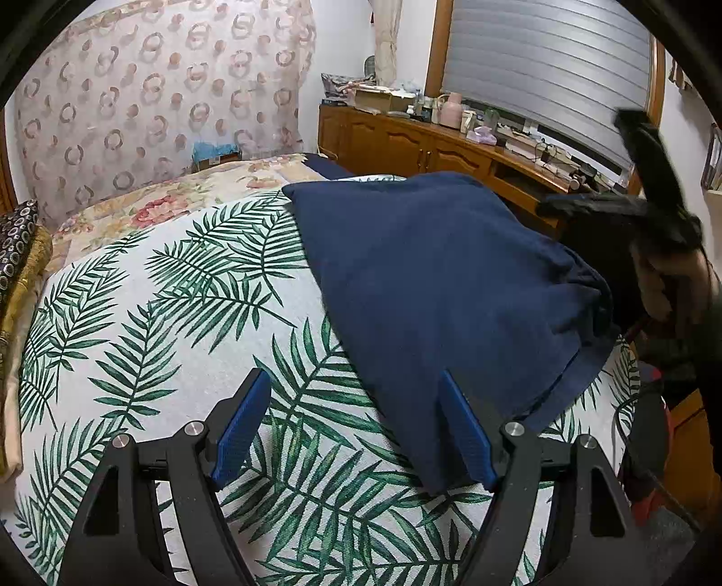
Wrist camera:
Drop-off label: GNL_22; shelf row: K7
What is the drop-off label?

The drop-off label is GNL_22.

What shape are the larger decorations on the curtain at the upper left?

rings

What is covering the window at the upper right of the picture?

a grey blind

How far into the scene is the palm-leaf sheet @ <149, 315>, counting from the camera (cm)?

17.4 cm

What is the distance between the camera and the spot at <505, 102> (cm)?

119.7 cm

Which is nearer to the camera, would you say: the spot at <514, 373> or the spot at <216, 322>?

The spot at <514, 373>

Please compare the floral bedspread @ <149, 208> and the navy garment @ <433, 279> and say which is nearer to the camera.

The navy garment

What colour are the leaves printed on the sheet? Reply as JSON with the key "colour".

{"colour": "green"}

